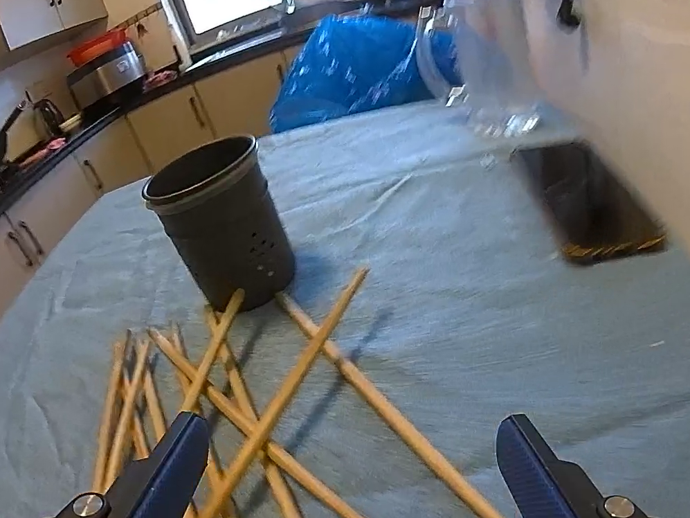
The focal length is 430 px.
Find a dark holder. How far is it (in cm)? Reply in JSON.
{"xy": [211, 202], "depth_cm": 23.6}
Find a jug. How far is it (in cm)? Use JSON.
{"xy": [499, 93], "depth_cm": 38.0}
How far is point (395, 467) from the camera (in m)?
0.182
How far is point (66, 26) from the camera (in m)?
1.309
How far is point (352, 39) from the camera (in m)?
0.708
